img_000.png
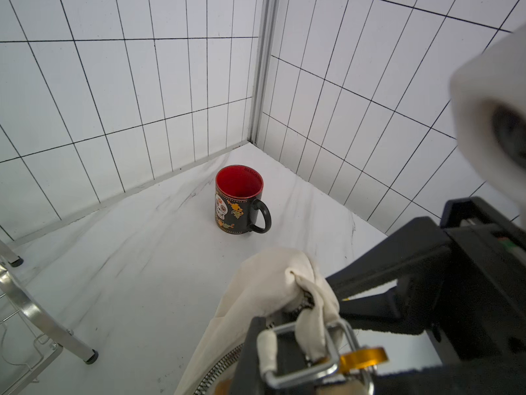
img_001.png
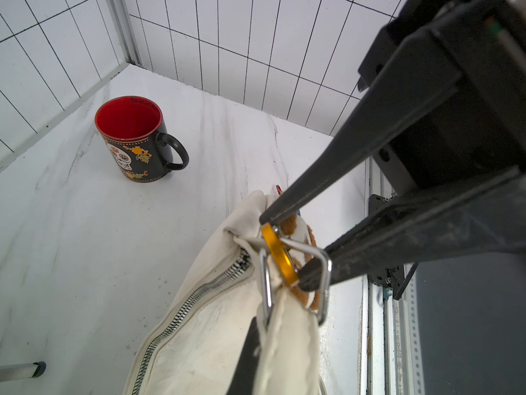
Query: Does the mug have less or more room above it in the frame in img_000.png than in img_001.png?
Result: more
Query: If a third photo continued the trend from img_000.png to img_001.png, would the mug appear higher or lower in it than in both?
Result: higher
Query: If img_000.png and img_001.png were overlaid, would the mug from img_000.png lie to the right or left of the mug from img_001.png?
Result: right
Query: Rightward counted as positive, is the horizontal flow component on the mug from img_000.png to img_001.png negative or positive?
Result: negative
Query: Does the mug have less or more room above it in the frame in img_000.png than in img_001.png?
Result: more
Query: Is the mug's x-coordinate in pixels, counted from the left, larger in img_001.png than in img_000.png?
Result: no
